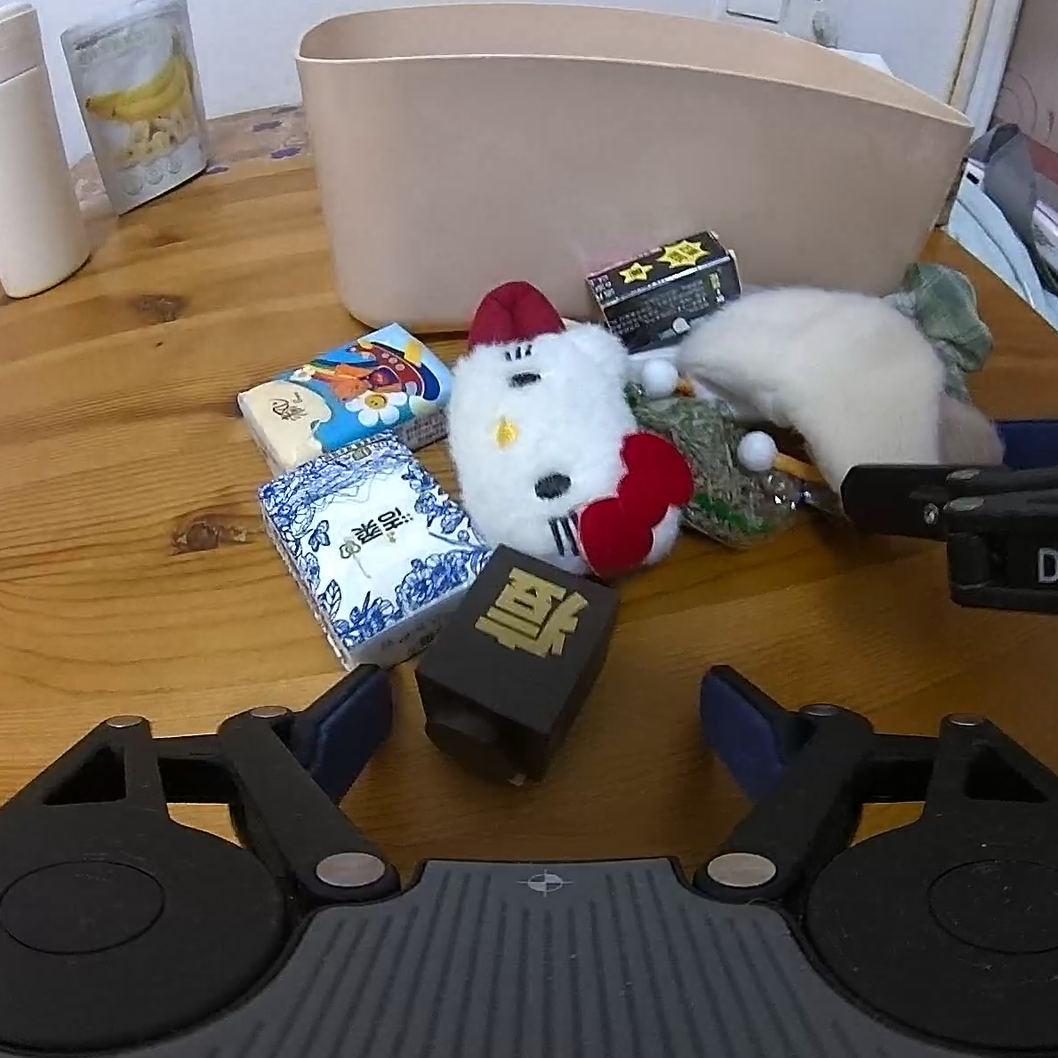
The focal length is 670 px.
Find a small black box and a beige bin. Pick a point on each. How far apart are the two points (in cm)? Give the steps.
Small black box: at (511, 668), depth: about 13.3 cm
Beige bin: at (486, 146), depth: about 18.4 cm
Difference in the image plane: about 14.7 cm
Depth difference = 18.4 - 13.3 = 5.1 cm
Total distance = sqrt(difference in the image plane^2 + depth difference^2) = sqrt(14.7^2 + 5.1^2) = 15.6 cm
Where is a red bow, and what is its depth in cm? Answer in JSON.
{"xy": [615, 527], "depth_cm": 14.9}
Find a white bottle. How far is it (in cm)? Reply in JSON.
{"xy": [22, 198], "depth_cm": 24.3}
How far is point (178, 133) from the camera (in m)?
0.355
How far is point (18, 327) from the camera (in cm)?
26.6
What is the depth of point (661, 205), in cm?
21.1
